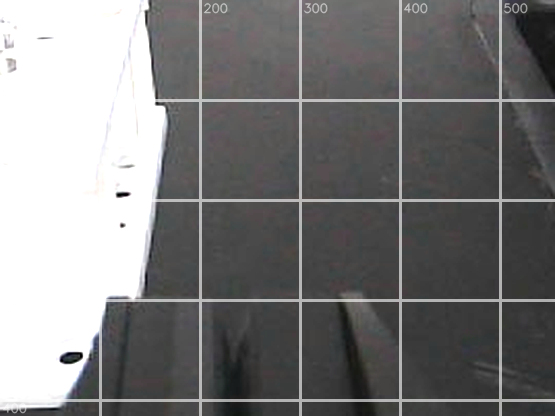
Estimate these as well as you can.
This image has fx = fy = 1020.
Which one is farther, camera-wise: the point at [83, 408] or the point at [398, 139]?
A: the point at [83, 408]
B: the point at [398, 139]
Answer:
B
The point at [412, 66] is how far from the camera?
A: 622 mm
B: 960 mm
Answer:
A
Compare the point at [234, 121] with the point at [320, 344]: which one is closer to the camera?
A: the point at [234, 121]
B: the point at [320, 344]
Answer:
B
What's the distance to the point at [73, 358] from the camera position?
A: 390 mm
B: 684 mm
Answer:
A
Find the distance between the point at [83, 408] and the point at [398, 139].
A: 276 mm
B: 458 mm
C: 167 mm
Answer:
B
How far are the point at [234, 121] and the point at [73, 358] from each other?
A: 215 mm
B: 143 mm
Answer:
A
